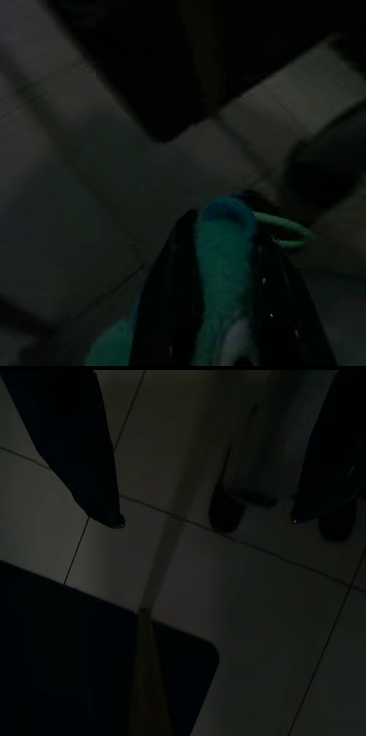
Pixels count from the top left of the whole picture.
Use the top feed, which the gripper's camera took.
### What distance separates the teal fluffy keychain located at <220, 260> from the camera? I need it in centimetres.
7.5

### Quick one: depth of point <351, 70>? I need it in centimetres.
88.3

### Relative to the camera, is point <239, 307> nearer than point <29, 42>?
yes

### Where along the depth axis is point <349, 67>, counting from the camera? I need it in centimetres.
88.6

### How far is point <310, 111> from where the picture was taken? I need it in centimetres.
82.5

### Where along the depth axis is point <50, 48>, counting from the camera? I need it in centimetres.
82.6

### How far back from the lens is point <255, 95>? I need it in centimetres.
82.1

